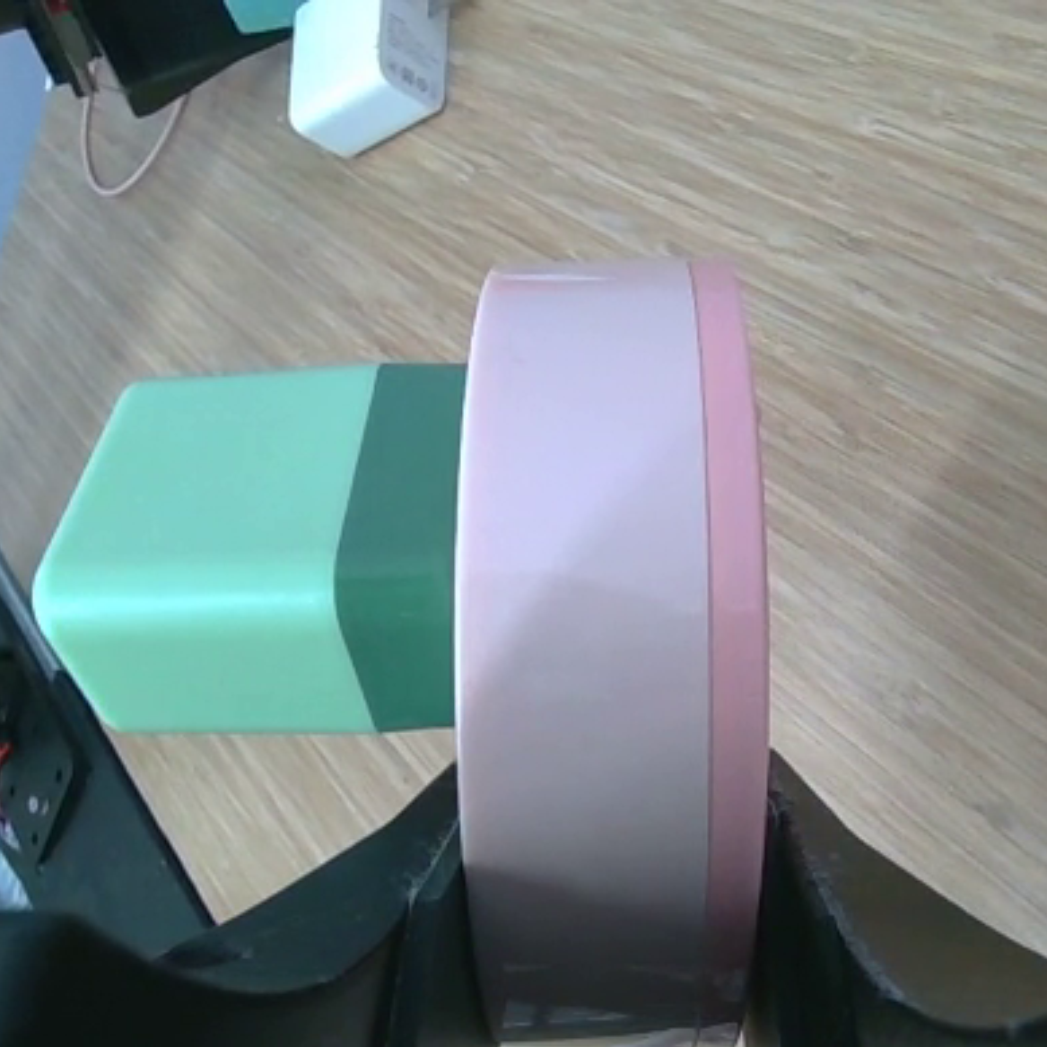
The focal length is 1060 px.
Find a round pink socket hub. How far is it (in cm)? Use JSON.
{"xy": [609, 617], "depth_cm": 9.2}
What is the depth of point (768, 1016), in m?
0.104
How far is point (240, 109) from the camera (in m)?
0.492
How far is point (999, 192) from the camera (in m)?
0.255
